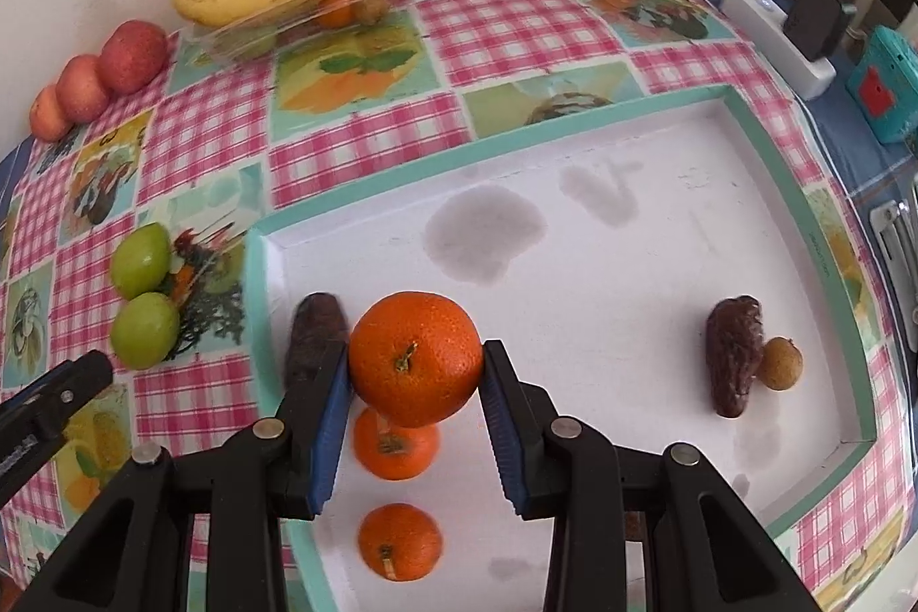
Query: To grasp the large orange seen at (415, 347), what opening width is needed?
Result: 3.6 cm
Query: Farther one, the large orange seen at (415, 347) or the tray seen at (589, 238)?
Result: the tray
